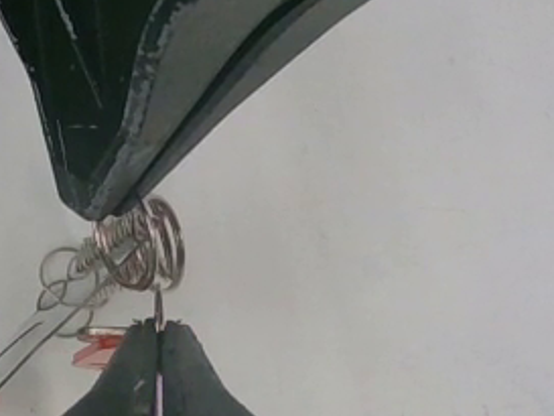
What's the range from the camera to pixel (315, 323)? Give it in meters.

Roughly 0.339m from the viewpoint.

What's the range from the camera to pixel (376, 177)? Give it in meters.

Roughly 0.371m from the viewpoint.

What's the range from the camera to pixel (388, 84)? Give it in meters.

Roughly 0.388m from the viewpoint.

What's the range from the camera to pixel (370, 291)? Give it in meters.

Roughly 0.354m from the viewpoint.

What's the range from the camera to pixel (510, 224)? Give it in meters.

Roughly 0.395m from the viewpoint.

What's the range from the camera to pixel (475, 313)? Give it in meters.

Roughly 0.374m from the viewpoint.

